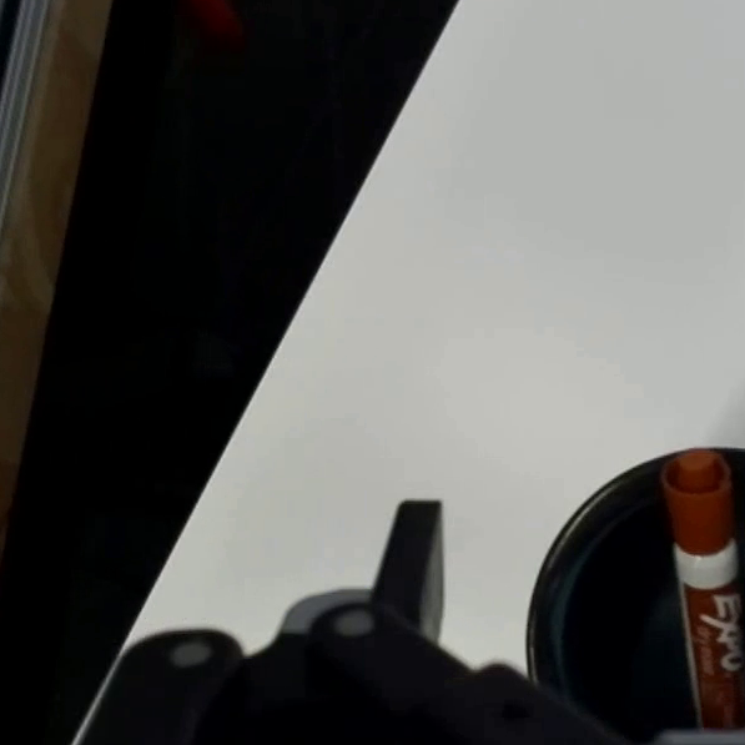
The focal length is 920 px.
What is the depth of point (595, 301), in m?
0.359
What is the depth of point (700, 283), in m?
0.353
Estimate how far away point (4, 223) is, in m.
0.362
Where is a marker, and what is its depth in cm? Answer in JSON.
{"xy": [695, 476], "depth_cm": 23.2}
